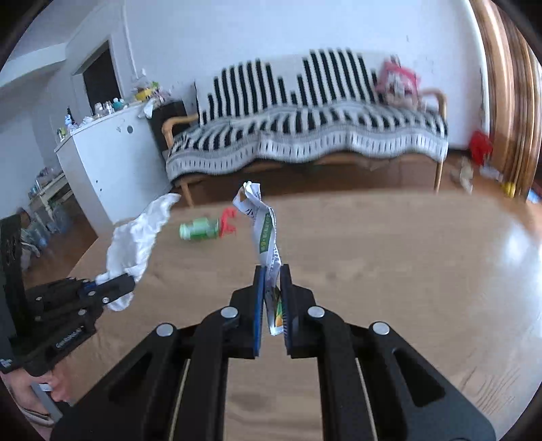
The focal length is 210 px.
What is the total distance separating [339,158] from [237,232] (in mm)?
782

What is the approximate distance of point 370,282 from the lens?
0.25 meters

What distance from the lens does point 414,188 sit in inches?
45.75

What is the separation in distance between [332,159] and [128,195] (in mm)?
1407

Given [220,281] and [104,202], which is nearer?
[220,281]

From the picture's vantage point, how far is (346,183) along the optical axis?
1.35m

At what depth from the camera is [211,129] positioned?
1217 millimetres

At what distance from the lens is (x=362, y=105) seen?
1122 millimetres

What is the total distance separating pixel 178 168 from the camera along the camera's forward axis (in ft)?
3.68

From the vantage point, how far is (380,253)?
0.28 metres

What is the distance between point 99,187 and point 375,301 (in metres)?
1.50

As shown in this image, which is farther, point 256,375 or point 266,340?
point 266,340

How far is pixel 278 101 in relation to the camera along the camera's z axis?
1.29m

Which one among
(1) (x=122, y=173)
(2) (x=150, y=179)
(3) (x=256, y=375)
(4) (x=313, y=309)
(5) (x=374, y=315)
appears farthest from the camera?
(2) (x=150, y=179)

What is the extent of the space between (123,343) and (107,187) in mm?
1290

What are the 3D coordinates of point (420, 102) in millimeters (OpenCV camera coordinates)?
(912, -739, 882)

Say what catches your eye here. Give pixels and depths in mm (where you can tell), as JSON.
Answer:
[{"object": "tissue", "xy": [136, 237], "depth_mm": 151}, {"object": "scrap", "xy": [228, 220], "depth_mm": 431}, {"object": "white cabinet", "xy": [111, 162], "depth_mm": 1092}, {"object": "package", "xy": [265, 232]}]

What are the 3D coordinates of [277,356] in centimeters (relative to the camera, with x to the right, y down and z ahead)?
(0.6, 15.0, 19.9)
